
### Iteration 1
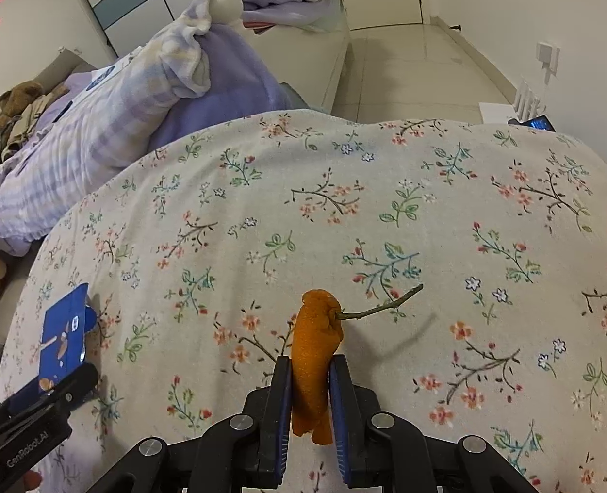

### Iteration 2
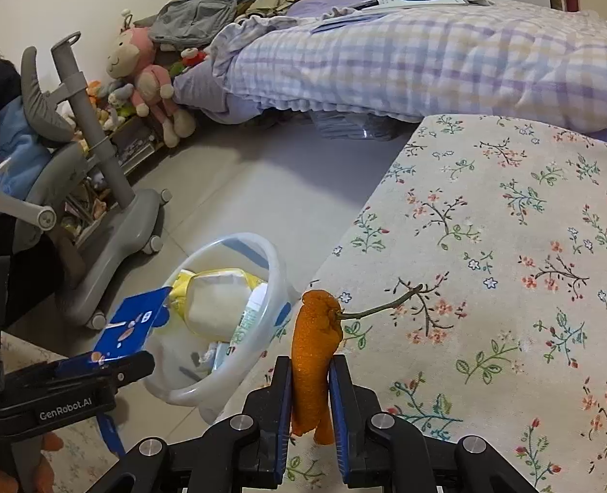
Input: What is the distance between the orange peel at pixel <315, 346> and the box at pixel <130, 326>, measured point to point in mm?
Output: 195 mm
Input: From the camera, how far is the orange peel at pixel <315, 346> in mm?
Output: 101 mm
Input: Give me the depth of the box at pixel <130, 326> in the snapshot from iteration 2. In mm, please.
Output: 219 mm
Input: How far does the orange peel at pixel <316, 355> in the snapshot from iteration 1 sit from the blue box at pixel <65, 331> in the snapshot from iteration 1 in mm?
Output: 222 mm
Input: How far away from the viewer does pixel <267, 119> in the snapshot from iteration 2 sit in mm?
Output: 1206 mm
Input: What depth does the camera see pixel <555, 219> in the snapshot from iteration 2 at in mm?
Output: 183 mm
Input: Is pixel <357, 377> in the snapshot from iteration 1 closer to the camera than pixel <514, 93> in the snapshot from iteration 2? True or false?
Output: True
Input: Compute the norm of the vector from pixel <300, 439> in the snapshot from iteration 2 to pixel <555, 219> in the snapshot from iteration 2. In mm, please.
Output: 258 mm
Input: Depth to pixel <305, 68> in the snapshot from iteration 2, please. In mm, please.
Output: 595 mm
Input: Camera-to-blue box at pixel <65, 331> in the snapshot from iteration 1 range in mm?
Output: 184 mm
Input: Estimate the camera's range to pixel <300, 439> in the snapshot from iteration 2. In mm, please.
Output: 151 mm
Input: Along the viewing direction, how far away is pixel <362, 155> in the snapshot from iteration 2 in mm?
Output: 876 mm
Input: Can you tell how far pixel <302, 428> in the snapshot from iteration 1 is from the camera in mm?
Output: 99 mm
